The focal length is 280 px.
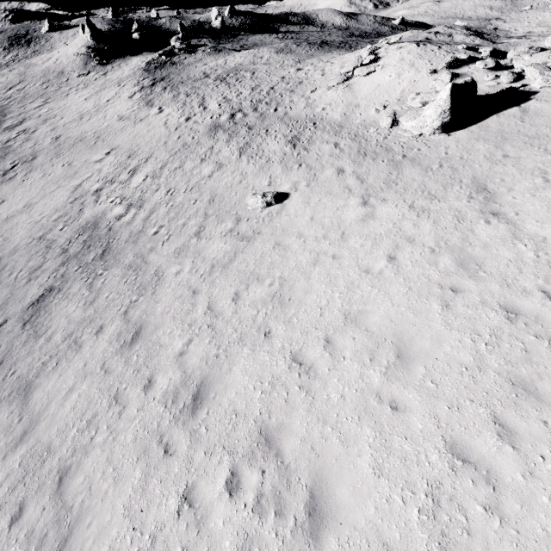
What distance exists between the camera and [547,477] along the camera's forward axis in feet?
16.5

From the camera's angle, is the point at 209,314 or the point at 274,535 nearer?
the point at 274,535

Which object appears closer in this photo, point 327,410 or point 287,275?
point 327,410

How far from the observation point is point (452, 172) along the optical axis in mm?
12586

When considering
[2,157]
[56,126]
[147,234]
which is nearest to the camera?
[147,234]

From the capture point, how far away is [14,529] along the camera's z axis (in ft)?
23.0

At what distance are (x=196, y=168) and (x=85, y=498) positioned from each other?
59.5ft

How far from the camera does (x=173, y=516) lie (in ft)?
20.6

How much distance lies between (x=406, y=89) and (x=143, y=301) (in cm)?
2082

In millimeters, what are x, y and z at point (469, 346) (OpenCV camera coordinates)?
(4982, 1823, 7070)

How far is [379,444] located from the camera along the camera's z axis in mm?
6152

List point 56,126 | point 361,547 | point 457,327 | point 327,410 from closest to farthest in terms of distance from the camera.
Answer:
point 361,547, point 327,410, point 457,327, point 56,126

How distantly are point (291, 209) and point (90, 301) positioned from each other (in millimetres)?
10545

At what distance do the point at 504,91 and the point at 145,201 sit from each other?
21993mm

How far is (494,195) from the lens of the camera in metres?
10.9

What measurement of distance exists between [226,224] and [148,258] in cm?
437

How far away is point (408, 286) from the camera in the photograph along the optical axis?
8.99 metres

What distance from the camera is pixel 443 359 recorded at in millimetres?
7031

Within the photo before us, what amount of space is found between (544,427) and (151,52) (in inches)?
2643

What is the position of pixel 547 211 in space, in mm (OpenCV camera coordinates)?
(9328, -2203, 9461)

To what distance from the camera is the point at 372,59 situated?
72.5 ft

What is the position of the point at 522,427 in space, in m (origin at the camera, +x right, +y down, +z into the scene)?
(5.03, 3.10, 5.62)

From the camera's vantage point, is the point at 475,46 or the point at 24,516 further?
the point at 475,46
